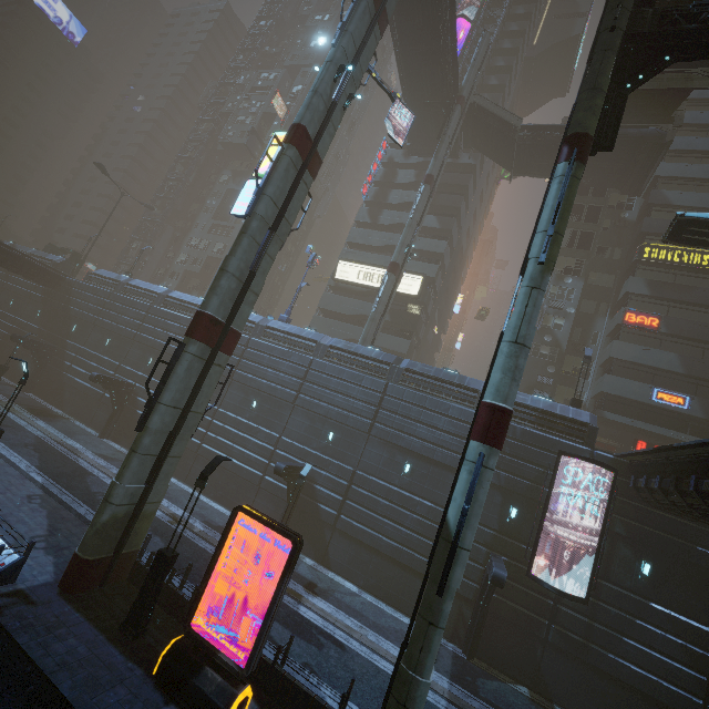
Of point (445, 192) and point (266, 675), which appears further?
point (445, 192)

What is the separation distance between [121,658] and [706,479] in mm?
19601

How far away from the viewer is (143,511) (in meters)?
13.0

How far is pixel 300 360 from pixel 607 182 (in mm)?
33299

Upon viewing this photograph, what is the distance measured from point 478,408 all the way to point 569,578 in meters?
13.9

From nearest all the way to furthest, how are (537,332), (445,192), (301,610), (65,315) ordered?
(301,610) < (537,332) < (65,315) < (445,192)

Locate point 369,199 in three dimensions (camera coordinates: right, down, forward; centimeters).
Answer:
(185, -1914, 4391)

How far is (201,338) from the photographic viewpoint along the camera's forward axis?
518 inches

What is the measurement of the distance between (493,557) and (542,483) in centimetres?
479

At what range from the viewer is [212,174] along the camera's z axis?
59.2m

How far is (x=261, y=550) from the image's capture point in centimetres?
2036

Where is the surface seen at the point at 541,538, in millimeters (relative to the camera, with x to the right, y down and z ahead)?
(9824, 9707, 18656)

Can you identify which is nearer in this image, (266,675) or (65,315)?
(266,675)

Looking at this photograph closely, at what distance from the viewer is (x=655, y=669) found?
15758mm

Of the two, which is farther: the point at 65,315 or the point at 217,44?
the point at 217,44

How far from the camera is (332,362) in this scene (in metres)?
25.8

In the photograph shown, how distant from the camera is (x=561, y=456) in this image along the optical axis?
18953 millimetres

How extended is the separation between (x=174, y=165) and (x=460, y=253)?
49.1 meters

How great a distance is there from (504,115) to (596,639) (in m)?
40.0

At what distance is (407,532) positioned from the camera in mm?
20500

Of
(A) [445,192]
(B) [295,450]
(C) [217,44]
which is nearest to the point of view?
(B) [295,450]

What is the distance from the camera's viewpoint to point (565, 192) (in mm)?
10586

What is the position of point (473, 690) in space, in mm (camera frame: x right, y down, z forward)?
(5050, 14256, 15031)
